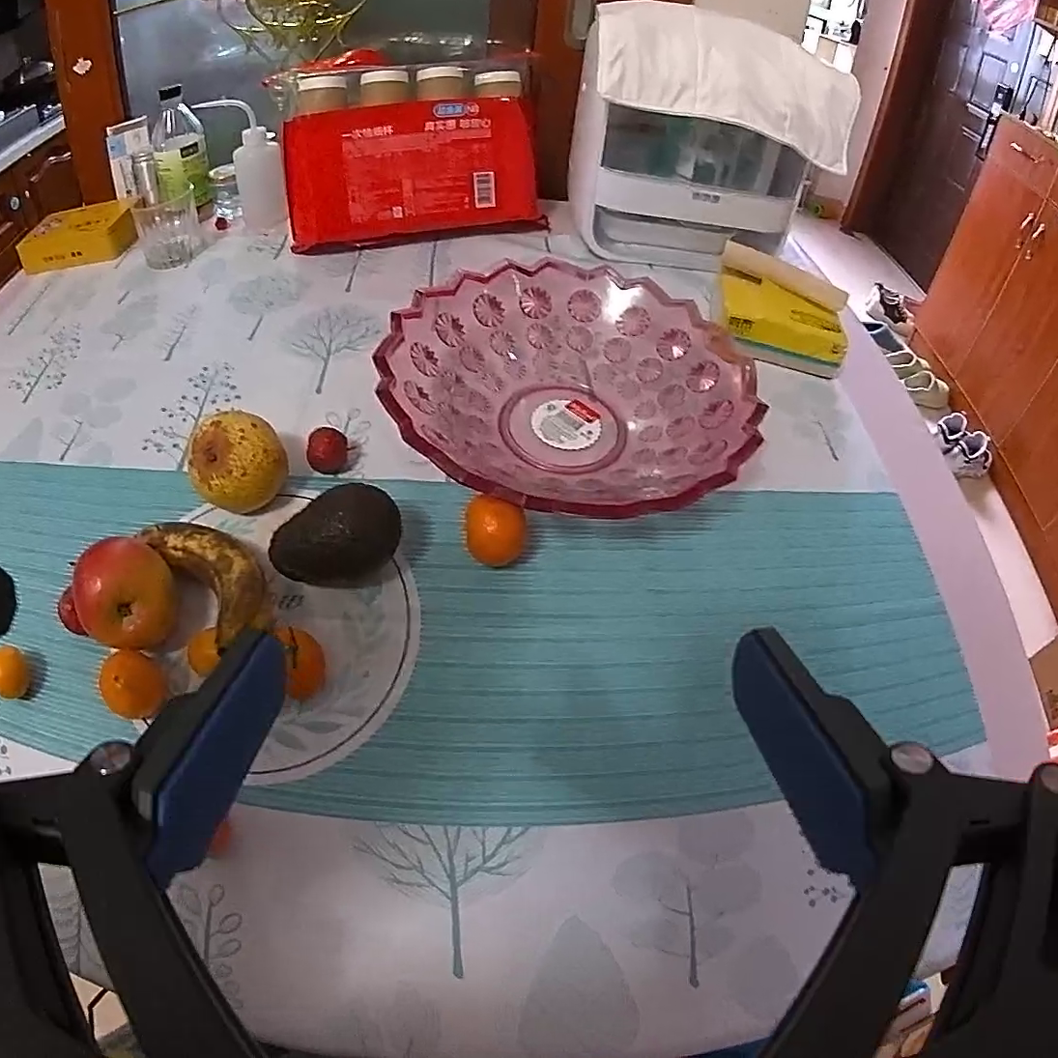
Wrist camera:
Query: Need depth of the yellow pear @ 236,458 from the camera.
(1) 84.7 centimetres (2) 54.3 centimetres (3) 34.8 centimetres
Result: (3) 34.8 centimetres
Query: What depth does the camera see the brown banana @ 214,558 at?
(1) 32.0 centimetres (2) 8.3 centimetres (3) 4.2 centimetres (4) 16.3 centimetres
Result: (1) 32.0 centimetres
Query: distance camera the avocado @ 343,536
(1) 32.6 centimetres (2) 20.3 centimetres
Result: (1) 32.6 centimetres
Query: In the real world, how wide is the avocado @ 343,536?
(1) 19.4 centimetres (2) 5.4 centimetres (3) 10.3 centimetres
Result: (2) 5.4 centimetres
Query: Tell me the distance from the viewpoint to the red apple @ 123,585.
(1) 40.7 centimetres (2) 27.8 centimetres
Result: (2) 27.8 centimetres
